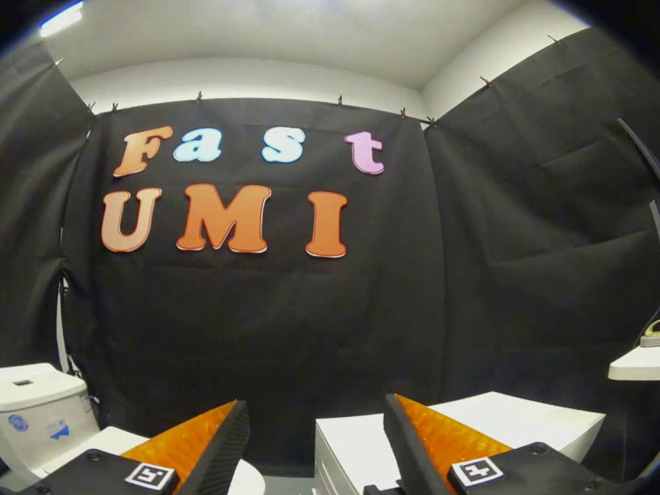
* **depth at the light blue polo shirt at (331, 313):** Not in frame
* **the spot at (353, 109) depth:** 147.4 cm
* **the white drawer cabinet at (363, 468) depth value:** 29.4 cm
